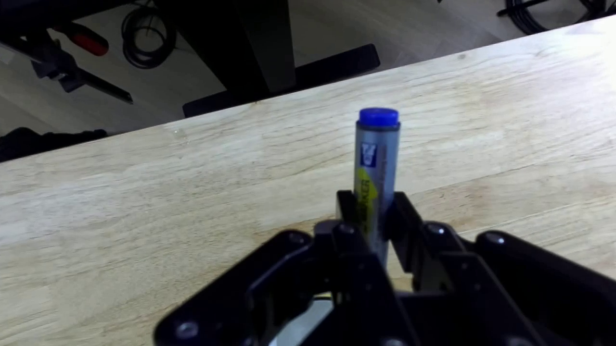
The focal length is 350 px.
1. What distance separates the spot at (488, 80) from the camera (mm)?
387 millimetres.
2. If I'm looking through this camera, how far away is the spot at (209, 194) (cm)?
38.0 centimetres.
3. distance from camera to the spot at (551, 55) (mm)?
389 millimetres.
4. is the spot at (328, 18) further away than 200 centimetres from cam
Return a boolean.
False
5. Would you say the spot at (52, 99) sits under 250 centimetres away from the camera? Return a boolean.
True
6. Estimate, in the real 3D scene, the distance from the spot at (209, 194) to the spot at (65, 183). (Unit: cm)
15.5 centimetres.
